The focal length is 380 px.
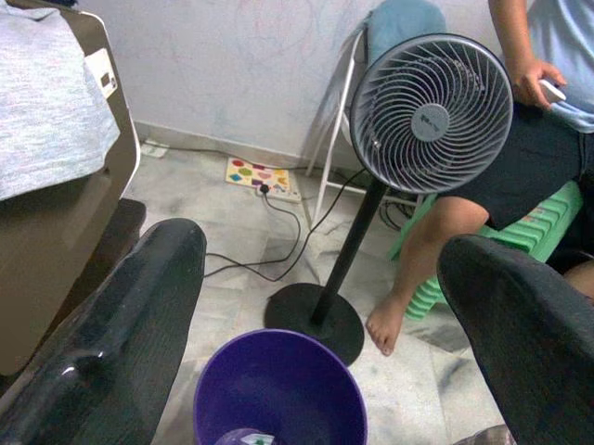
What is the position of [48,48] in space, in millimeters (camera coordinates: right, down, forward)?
(-208, -143, 307)

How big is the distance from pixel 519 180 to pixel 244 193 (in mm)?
942

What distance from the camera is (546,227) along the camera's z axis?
41.43 inches

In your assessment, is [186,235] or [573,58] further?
[573,58]

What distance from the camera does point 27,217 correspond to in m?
0.29

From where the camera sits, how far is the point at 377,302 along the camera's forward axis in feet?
4.06

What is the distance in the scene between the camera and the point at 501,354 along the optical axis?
76 mm

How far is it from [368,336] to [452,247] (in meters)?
1.08

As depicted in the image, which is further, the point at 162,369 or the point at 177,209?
the point at 177,209

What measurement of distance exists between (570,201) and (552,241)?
12.7 centimetres

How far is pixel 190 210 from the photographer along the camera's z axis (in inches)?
51.58

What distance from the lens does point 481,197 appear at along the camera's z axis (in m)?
0.83

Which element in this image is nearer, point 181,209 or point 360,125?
point 360,125

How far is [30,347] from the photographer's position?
31.6 centimetres

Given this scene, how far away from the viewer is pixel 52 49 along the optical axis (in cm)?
31.0

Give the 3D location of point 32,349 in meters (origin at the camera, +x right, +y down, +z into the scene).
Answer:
(-0.230, 0.108, 0.322)

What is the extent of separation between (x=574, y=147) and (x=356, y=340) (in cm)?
73.2
